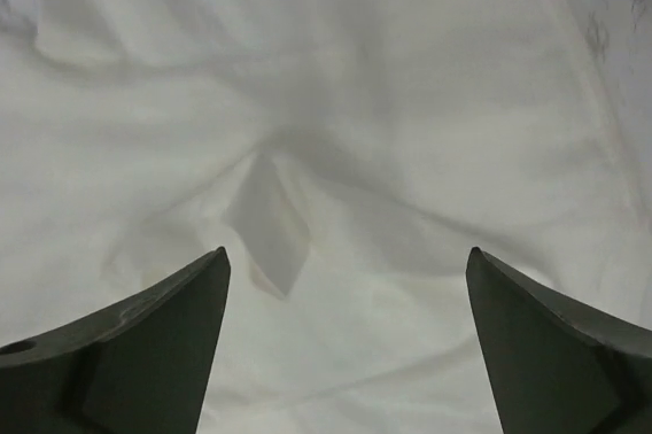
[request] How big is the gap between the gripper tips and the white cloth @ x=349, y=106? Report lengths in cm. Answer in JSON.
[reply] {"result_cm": 10.8}
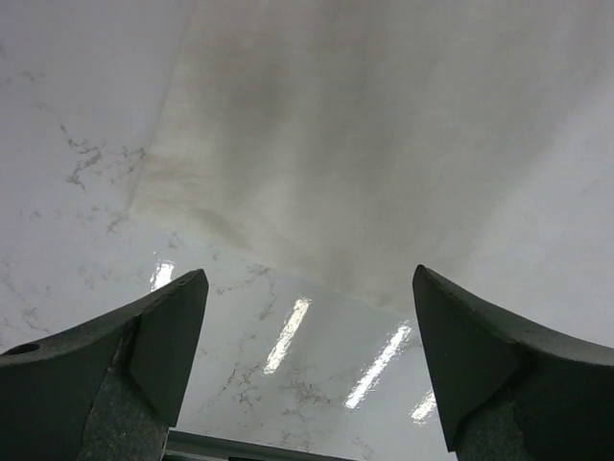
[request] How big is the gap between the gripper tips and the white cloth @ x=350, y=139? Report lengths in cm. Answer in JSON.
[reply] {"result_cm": 7.1}
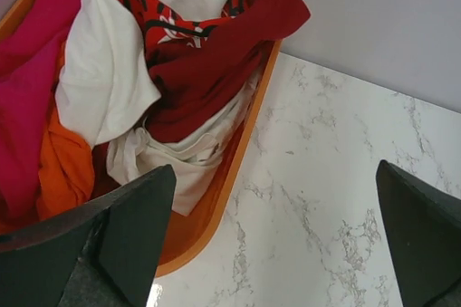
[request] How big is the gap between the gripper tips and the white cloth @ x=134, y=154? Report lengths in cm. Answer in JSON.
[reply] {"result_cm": 27.6}
